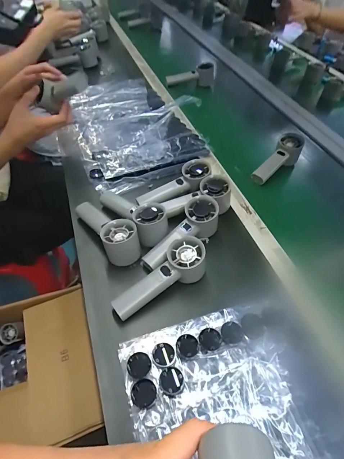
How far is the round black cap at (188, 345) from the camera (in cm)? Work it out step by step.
Edges: (186, 334), (186, 359)
Real size ≈ 3.2 cm
Size in pixels = 359 − 334 = 25 px
Focal length ≈ 290 px
Depth = focal length × real size ÷ size in pixels = 290 × 3.2 ÷ 25 = 37.1 cm
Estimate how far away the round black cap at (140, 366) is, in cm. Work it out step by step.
Edges: (138, 352), (138, 379)
Real size ≈ 3.5 cm
Size in pixels = 379 − 352 = 27 px
Depth = focal length × real size ÷ size in pixels = 290 × 3.5 ÷ 27 = 37.6 cm
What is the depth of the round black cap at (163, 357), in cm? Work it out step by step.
Edges: (163, 342), (163, 368)
Real size ≈ 3.2 cm
Size in pixels = 368 − 342 = 26 px
Depth = focal length × real size ÷ size in pixels = 290 × 3.2 ÷ 26 = 35.7 cm
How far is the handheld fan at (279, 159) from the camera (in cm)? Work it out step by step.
Edges: (299, 134), (259, 185)
Real size ≈ 15.1 cm
Size in pixels = √((299 − 259)² + (185 − 134)²) = 65 px
Depth = focal length × real size ÷ size in pixels = 290 × 15.1 ÷ 65 = 67.4 cm
